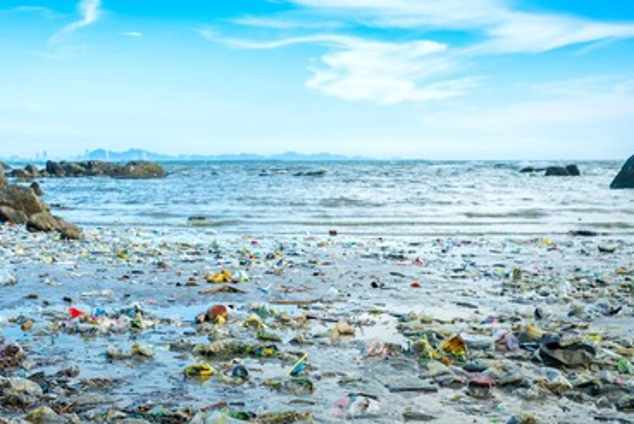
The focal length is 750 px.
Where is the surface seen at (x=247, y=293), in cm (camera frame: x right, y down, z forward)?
(-77, 90, 812)

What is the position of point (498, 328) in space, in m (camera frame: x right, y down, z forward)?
(1.54, 1.00, 6.56)

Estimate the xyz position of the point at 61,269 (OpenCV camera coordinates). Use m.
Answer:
(-3.32, 0.75, 9.47)

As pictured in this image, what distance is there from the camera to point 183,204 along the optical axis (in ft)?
79.7

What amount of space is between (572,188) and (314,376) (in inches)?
1273

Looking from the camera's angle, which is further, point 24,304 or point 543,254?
point 543,254

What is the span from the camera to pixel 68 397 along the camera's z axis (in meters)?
4.35

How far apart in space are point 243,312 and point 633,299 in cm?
408

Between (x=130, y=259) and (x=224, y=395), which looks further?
(x=130, y=259)

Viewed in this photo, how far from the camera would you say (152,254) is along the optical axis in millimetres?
11284

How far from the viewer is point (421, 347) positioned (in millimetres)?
5588

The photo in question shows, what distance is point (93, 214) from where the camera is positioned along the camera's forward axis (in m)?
20.5

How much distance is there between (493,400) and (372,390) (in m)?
0.72

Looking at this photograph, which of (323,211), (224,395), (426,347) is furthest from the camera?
(323,211)

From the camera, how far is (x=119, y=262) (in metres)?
10.3

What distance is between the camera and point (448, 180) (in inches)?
1722

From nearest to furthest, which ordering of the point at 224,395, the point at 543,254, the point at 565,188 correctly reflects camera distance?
the point at 224,395, the point at 543,254, the point at 565,188

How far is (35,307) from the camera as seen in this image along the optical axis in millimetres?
7019

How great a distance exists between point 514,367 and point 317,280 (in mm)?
4191

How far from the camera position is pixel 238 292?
8.19 metres

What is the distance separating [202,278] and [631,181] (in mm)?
31864

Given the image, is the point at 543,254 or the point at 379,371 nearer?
the point at 379,371

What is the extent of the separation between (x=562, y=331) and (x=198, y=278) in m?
4.37
